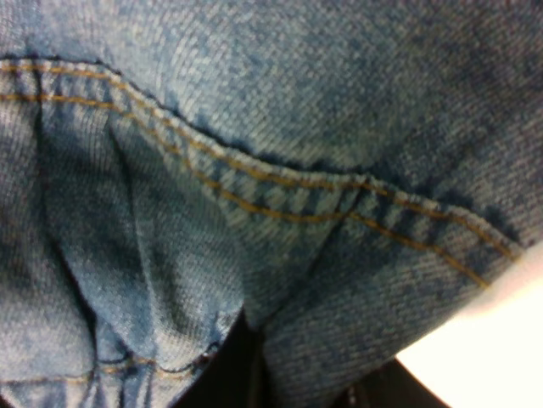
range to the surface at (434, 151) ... 0.087 m
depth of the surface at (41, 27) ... 0.094 m
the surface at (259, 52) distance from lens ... 0.080 m
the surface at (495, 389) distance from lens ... 0.116 m
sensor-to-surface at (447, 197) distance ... 0.088 m
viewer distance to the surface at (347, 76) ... 0.081 m
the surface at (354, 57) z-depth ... 0.080 m
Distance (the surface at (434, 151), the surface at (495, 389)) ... 0.062 m
